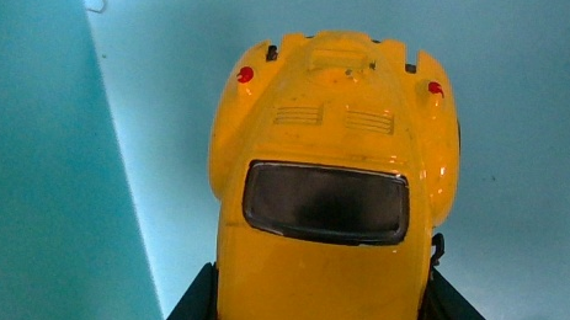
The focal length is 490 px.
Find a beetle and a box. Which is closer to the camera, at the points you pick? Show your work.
Beetle: at (323, 230), depth ≈ 7.8 cm
Box: at (559, 48), depth ≈ 12.2 cm
Comparison: 7.8 < 12.2
Closer to the camera: beetle
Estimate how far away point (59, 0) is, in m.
0.144
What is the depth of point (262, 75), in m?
0.090
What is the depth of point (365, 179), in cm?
7.9
